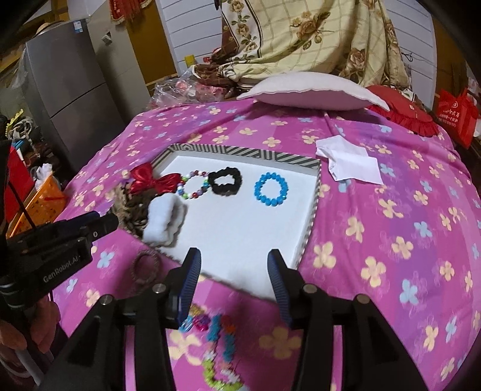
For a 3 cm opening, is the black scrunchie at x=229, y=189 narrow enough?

no

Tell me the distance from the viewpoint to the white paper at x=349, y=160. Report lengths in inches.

11.1 in

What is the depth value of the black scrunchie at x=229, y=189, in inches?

11.7 in

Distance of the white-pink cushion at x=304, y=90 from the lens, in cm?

37.6 cm

